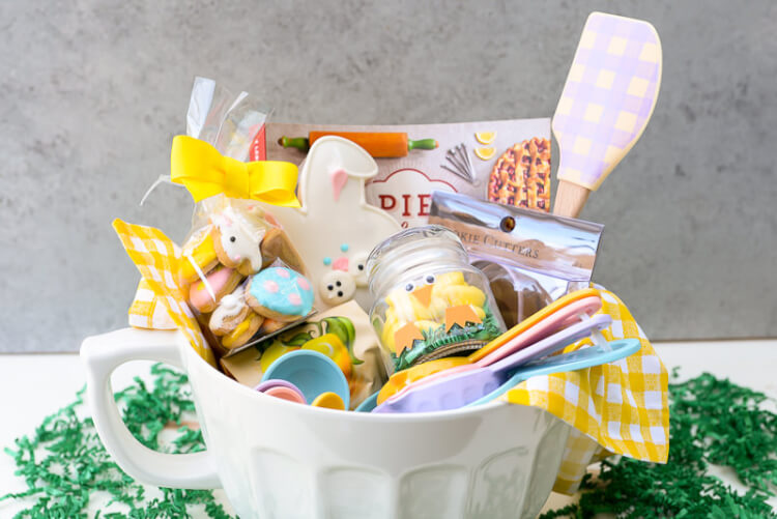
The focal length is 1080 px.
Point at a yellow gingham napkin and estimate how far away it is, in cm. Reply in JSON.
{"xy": [605, 402], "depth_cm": 72.0}
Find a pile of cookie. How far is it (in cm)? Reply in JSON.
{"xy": [242, 277], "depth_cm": 82.9}
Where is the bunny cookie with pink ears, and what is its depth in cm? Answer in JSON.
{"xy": [337, 221], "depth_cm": 90.4}
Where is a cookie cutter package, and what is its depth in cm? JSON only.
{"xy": [520, 250], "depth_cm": 85.8}
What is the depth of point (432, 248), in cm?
81.2
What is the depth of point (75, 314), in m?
1.141
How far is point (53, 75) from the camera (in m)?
1.037
